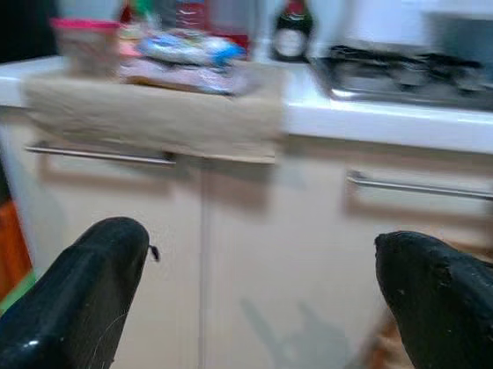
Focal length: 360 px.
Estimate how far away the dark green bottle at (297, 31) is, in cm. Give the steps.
Actual size ~ 7.9 cm
Endpoints: (275, 27), (311, 34)
Size in pixels = sqrt((311 - 275)**2 + (34 - 27)**2) = 37 px
Depth = focal length * actual size / size in pixels = 360 * 7.9 / 37 = 76.9 cm
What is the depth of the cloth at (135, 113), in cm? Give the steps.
Actual size ~ 32.2 cm
Endpoints: (30, 113), (281, 113)
Size in pixels = 281 - 30 = 251 px
Depth = focal length * actual size / size in pixels = 360 * 32.2 / 251 = 46.2 cm
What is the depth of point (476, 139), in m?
0.399
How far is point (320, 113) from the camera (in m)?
0.411
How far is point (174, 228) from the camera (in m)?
0.535
